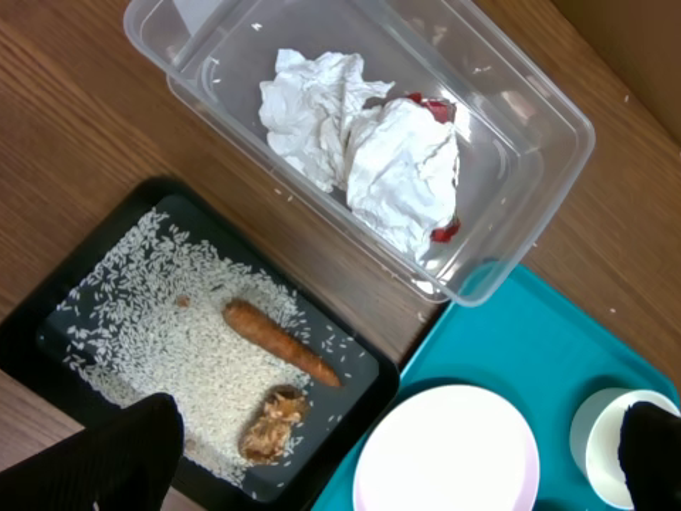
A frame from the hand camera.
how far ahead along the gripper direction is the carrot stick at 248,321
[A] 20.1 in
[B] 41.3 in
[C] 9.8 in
[C]
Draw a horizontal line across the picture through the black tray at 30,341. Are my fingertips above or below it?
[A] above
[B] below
[B]
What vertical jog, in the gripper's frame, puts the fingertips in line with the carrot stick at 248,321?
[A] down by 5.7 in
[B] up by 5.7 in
[A]
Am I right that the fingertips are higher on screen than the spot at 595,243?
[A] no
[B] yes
[A]
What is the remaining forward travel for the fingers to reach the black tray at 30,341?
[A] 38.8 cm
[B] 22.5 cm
[B]
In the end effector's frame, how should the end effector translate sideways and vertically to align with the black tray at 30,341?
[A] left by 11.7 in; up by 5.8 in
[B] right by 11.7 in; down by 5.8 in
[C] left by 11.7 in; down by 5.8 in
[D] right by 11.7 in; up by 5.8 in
[C]
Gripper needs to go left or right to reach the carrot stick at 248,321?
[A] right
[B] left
[B]
